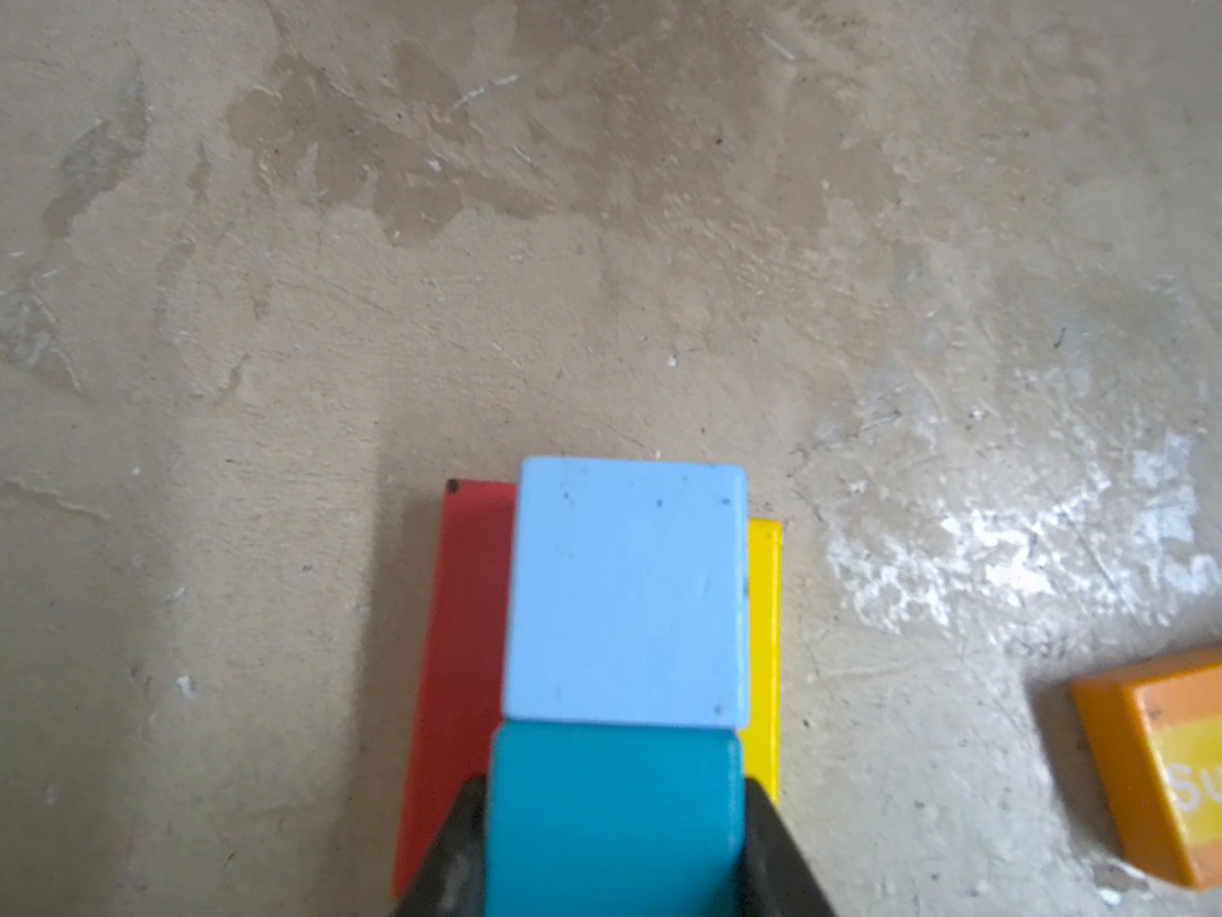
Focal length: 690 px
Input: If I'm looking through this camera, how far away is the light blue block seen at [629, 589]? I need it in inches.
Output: 3.3 in
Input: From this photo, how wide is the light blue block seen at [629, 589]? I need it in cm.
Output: 2.9 cm
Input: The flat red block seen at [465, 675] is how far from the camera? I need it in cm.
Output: 11.0 cm
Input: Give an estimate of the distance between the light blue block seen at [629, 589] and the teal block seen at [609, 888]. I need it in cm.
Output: 3.0 cm
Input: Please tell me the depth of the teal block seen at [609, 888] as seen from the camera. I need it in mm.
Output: 76 mm
